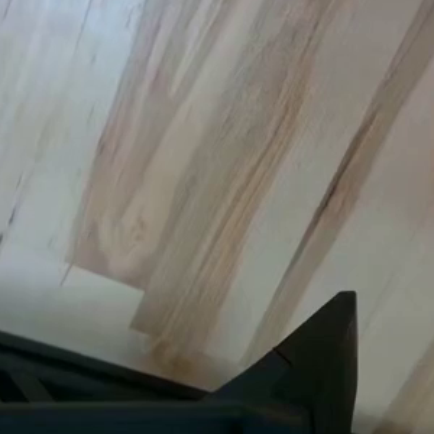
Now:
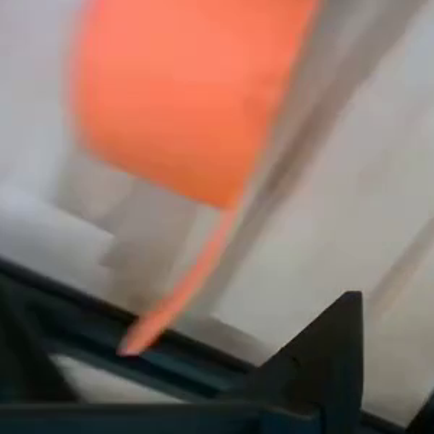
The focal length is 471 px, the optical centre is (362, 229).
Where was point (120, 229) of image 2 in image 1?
[151, 283]
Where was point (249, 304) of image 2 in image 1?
hidden
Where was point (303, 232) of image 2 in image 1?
[363, 262]
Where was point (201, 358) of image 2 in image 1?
hidden
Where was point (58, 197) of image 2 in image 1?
[74, 252]
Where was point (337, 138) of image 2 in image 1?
[395, 147]
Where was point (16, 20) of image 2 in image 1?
[9, 40]
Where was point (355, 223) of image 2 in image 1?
[421, 245]
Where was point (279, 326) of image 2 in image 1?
hidden
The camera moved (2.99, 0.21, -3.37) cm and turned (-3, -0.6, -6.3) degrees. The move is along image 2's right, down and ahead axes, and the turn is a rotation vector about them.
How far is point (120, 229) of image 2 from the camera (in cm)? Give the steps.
In image 1: (151, 283)
Lens distortion: small
With the camera's turn undone = (151, 283) rotated by (3, 0.6, 6.3) degrees = (154, 235)
Disparity in x = 154 - 120 = 34 px
Pixels from centre = 154 - 362 = -208 px
Depth = (focal length × move right - pixels from centre × move ahead) / disparity = (471 × 2.99 - (-208) × (-3.37)) / 34 = (1408.29 - 700.96) / 34 = 707.33 / 34 = 20.8 cm
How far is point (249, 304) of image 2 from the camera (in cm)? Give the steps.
In image 1: hidden, so can't triangulate
Depth by eye ≈ 23.1 cm
